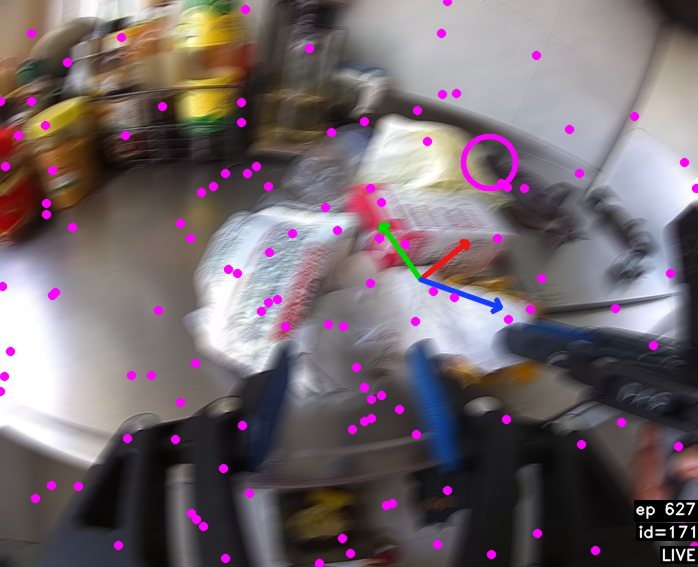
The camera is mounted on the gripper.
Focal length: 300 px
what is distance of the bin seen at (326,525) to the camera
56.9 cm
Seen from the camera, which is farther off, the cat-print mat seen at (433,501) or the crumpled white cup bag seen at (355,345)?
the cat-print mat
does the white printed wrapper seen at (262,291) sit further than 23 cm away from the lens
no
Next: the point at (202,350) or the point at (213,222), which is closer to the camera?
the point at (202,350)
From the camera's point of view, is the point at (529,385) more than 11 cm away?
yes
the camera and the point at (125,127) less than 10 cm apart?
no
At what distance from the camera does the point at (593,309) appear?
29.2 cm
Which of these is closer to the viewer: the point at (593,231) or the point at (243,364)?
the point at (243,364)
